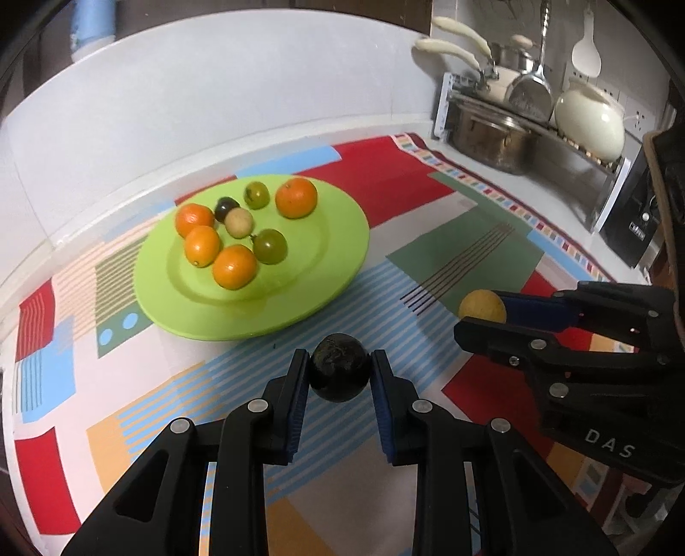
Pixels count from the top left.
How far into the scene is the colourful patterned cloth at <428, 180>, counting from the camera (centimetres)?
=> ~33.9cm.
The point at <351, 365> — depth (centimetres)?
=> ~10.7cm.
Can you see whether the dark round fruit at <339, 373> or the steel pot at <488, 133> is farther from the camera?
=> The steel pot.
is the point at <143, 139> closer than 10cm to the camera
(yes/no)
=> No.
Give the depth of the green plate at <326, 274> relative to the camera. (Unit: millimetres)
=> ~193mm.
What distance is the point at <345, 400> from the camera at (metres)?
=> ~0.112m.
